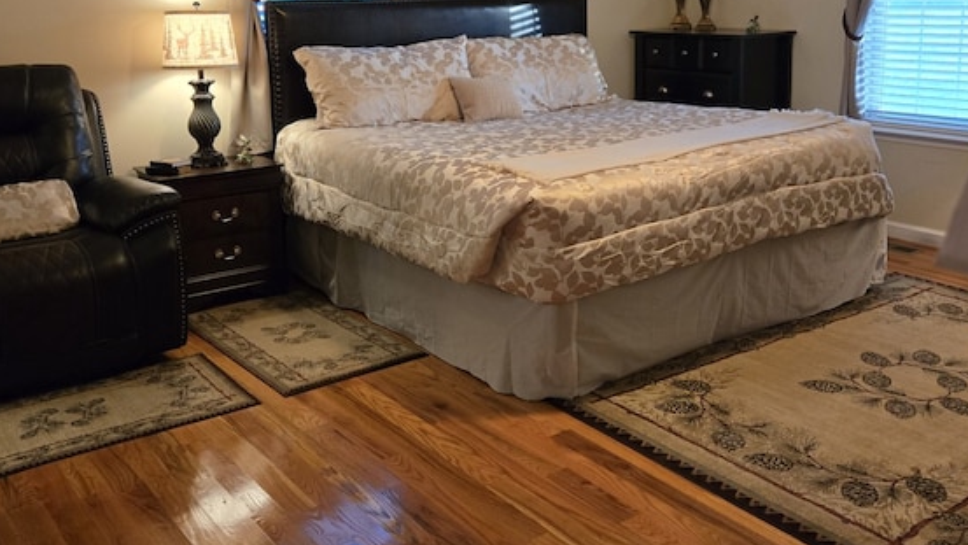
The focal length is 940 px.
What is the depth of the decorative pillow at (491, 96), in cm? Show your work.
Endpoints: (455, 100), (523, 98)
Real size ≈ 32.7 cm
Size in pixels = √((523 − 455)² + (100 − 98)²) = 68 px
Distance = focal length × real size / size in pixels = 940 × 32.7 / 68 = 452.0 cm
